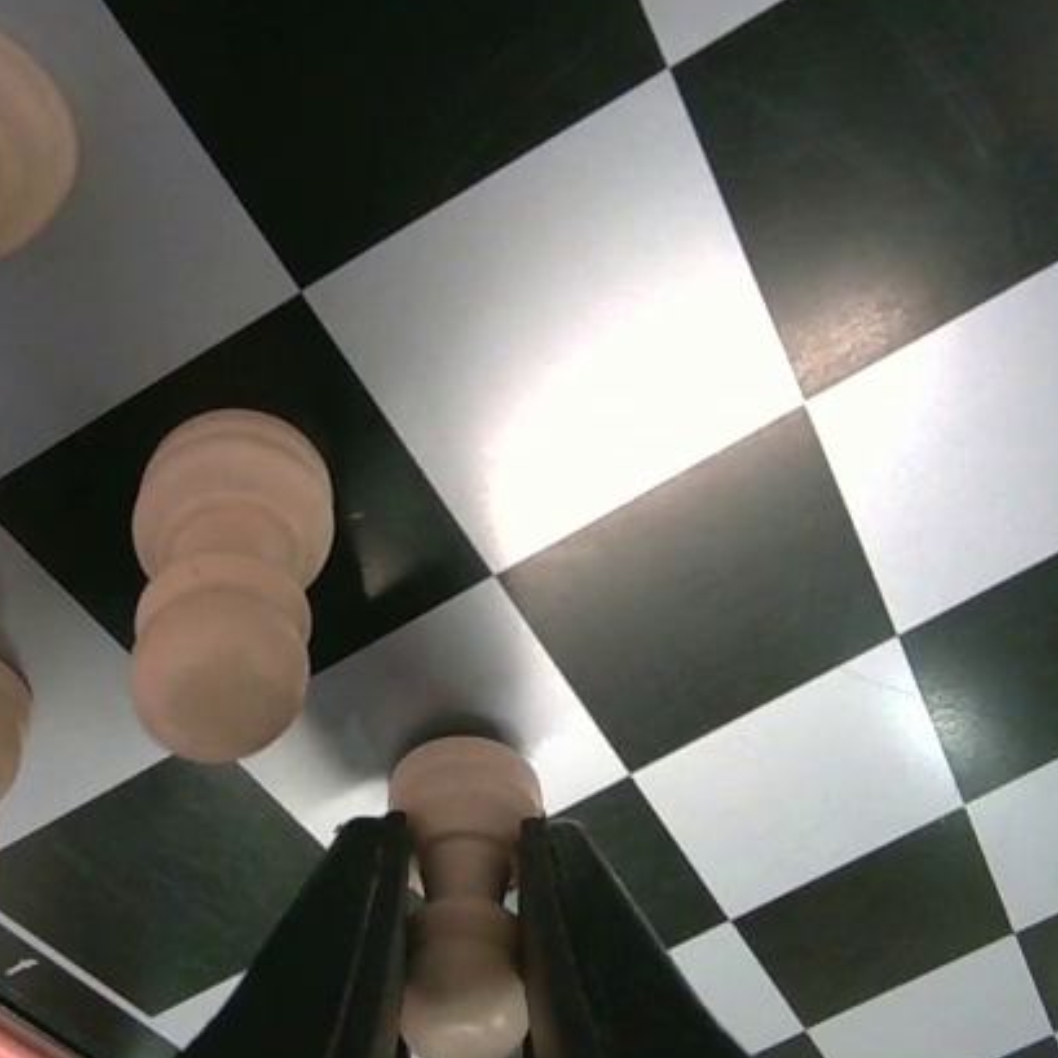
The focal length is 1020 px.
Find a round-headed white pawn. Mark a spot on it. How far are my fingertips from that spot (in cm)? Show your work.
Where the fingertips would meet: at (466, 879), depth ~ 9.5 cm
Round-headed white pawn: at (236, 523), depth ~ 7.2 cm
Ahead = object depth - fingertip depth = 7.2 - 9.5 = -2.3 cm
Right of the fingertips ~ -1.7 cm
Down from the fingertips ~ -3.4 cm
Distance = sqrt(ahead**2 + right**2 + down**2) = sqrt((-2.3)**2 + (-1.7)**2 + (-3.4)**2) = 4.4 cm
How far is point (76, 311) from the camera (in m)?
0.07
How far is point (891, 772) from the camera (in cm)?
11.6
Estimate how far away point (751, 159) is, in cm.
7.7
